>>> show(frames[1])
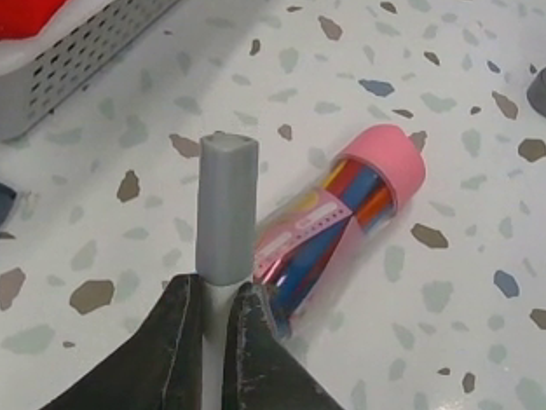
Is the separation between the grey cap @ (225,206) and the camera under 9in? Yep.
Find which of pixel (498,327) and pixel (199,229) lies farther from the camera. Pixel (498,327).
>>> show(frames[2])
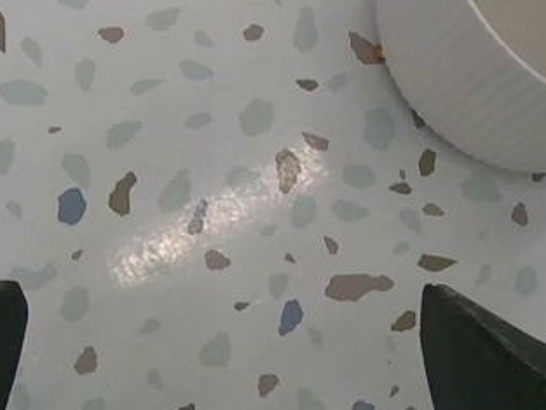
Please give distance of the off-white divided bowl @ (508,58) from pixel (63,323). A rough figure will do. 8in.
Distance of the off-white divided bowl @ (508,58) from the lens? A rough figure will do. 9in.
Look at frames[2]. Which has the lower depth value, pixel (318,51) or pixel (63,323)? Pixel (63,323).
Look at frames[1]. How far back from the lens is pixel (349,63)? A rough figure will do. 16in.
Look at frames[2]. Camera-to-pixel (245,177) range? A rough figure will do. 12in.
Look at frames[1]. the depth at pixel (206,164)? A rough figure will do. 5in.
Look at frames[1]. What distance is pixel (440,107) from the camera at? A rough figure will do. 16in.
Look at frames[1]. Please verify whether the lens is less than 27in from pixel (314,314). Yep.
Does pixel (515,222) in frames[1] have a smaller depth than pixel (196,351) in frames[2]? Nope.
